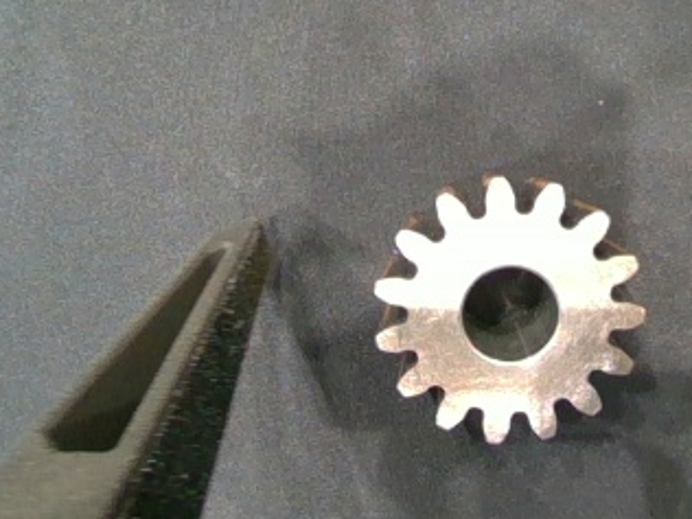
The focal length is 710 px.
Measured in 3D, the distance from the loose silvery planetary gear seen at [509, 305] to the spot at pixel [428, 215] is 2.2 centimeters.
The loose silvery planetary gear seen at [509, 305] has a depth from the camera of 12.7 centimeters.
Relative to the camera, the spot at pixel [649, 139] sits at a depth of 12.6 centimeters.
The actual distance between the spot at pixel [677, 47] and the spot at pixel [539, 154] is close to 3.2 centimeters.
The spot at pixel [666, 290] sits 12.9 centimeters from the camera.
